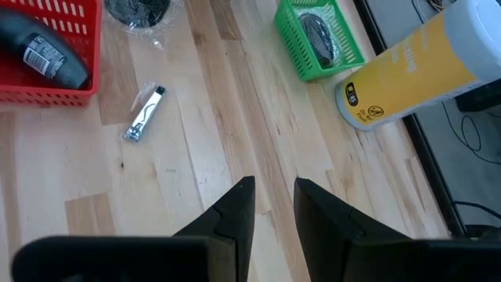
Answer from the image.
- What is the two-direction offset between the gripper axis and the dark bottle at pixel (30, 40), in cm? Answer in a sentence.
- To line the gripper up with the dark bottle at pixel (30, 40) in its own frame, it should move 21.4 cm left and 6.2 cm up.
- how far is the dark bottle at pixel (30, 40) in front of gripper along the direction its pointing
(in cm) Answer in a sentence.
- The remaining forward travel before the fingers are even with the dark bottle at pixel (30, 40) is 15.5 cm.
